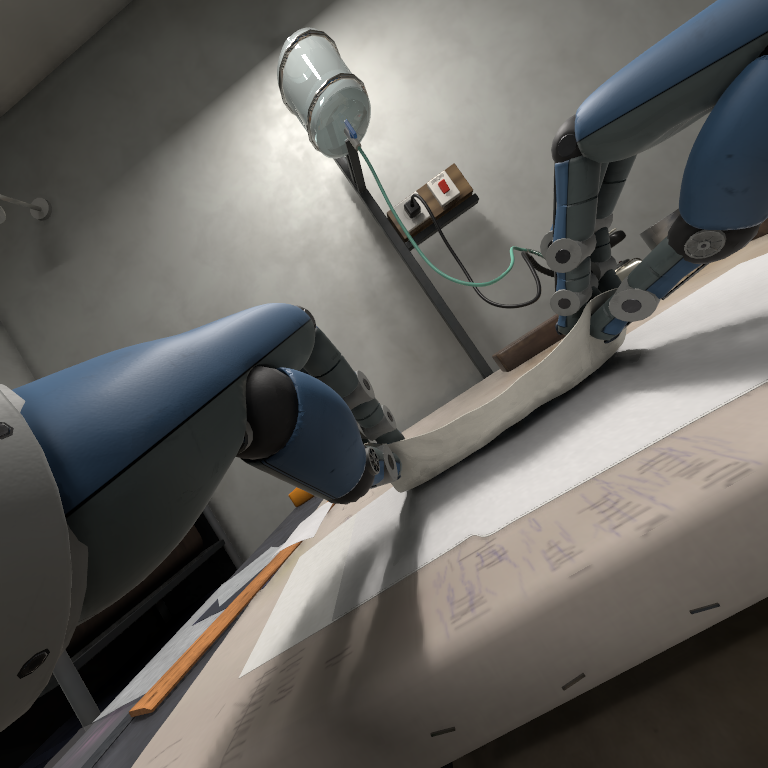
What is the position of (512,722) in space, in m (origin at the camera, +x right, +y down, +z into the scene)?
(0.055, 0.145, 0.122)

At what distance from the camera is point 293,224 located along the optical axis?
970 millimetres

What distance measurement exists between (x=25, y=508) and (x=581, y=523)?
19.0 cm

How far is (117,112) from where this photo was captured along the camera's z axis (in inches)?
40.68

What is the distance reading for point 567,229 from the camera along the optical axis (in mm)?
217

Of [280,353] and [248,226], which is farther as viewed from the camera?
[248,226]

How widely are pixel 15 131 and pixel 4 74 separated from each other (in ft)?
0.537

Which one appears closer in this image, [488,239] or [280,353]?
[280,353]

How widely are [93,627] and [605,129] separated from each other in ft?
3.621

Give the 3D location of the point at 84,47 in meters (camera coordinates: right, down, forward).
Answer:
(-1.095, -1.230, 1.045)

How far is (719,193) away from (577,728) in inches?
43.38

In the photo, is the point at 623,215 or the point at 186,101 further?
the point at 186,101

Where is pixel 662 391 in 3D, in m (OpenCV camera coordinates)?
(0.198, 0.005, 0.203)

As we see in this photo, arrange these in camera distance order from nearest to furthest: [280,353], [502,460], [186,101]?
1. [280,353]
2. [502,460]
3. [186,101]

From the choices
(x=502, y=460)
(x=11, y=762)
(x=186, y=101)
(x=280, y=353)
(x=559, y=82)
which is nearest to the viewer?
(x=280, y=353)

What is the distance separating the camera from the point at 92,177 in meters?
1.044

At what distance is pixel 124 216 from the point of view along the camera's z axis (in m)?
1.032

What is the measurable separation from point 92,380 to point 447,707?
7.15 inches

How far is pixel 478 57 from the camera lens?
908 mm

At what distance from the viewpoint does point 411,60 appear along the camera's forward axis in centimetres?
92.8

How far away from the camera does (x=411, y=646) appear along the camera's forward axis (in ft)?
0.446

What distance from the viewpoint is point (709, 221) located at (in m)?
0.163

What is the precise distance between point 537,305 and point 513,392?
0.786m
